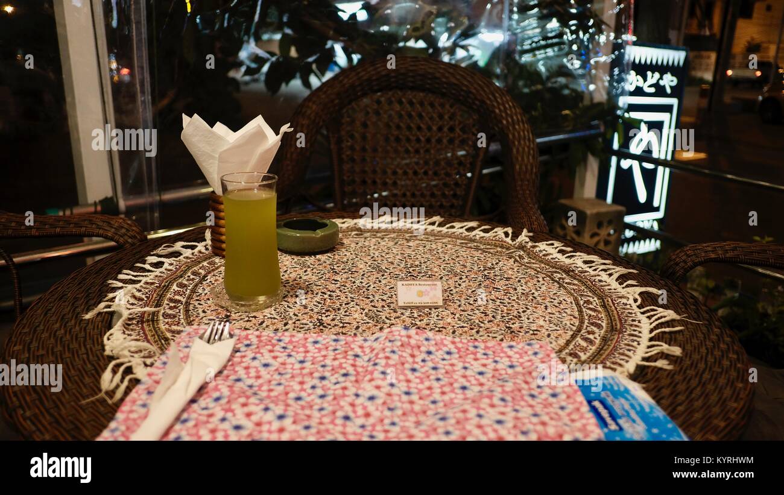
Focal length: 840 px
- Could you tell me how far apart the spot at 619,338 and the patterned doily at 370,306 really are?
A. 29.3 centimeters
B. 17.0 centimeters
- A
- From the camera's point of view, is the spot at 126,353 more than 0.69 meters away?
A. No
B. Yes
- B
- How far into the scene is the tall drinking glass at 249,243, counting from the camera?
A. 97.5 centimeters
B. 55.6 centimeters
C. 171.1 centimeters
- A
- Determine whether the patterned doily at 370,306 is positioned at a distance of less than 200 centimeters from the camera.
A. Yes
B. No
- A
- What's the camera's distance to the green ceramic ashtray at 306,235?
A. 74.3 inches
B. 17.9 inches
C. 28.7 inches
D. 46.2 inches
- D
